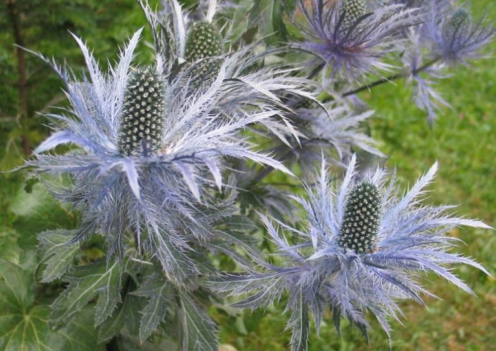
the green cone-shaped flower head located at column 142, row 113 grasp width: 0.018 m
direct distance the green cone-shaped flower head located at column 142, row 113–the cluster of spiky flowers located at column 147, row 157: 0.024 m
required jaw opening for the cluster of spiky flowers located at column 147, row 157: 0.117 m
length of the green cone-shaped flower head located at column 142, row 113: 0.039 m
